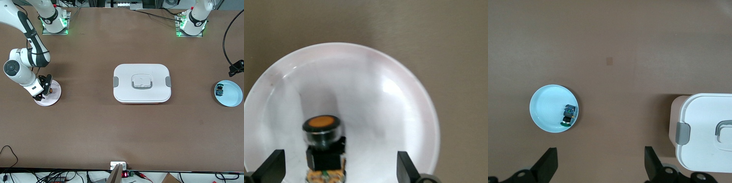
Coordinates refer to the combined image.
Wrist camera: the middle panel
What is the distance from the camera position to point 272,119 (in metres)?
0.18

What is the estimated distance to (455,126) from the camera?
19.9 cm

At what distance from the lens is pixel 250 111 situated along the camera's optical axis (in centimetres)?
17.1

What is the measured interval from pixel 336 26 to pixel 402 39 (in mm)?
63

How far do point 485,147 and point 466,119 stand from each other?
0.04 m

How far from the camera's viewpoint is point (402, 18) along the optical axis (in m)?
0.17

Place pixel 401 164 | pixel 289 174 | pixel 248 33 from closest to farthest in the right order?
pixel 401 164 < pixel 248 33 < pixel 289 174

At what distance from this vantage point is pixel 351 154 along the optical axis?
19.5cm

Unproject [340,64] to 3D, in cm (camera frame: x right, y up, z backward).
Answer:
(-2.3, 2.5, -17.2)

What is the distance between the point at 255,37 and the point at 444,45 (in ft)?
0.58

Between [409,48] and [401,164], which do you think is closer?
[401,164]

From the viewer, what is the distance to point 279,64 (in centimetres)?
16.1

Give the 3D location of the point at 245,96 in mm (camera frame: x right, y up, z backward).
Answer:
(-119, -5, -180)

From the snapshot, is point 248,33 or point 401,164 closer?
point 401,164

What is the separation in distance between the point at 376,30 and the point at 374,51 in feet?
0.09

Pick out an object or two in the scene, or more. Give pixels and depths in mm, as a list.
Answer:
- white plate (393, 105): 185 mm
- orange switch (323, 152): 162 mm

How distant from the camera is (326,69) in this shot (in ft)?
0.57

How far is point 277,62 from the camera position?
0.522ft
